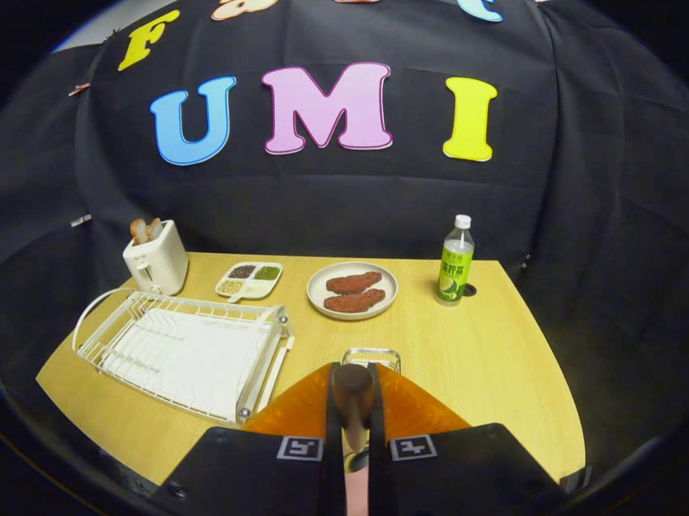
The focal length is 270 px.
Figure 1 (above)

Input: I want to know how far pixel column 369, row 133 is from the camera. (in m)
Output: 0.642 m
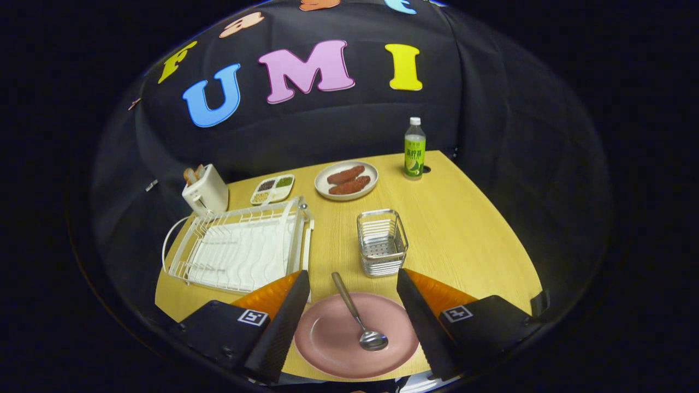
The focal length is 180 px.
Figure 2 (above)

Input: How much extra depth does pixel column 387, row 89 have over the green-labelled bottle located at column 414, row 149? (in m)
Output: 0.122 m
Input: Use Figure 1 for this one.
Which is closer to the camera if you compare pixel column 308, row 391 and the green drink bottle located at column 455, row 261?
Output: pixel column 308, row 391
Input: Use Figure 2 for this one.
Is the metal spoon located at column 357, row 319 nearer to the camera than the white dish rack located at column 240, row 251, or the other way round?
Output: the metal spoon
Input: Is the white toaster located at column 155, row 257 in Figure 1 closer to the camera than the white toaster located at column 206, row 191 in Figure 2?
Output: nope
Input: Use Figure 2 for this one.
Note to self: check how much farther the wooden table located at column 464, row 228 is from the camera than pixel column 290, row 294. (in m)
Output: 0.258 m
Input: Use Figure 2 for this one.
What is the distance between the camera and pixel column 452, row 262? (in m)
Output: 0.298 m
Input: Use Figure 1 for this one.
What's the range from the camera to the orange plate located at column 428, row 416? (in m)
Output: 0.083 m
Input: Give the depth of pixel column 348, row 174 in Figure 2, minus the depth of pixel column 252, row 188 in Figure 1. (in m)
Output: -0.180 m
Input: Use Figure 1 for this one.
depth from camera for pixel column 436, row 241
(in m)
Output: 0.801 m
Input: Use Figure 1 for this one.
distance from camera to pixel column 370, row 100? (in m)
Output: 0.589 m
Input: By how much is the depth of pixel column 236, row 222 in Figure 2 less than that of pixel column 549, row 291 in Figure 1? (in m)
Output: 0.271 m
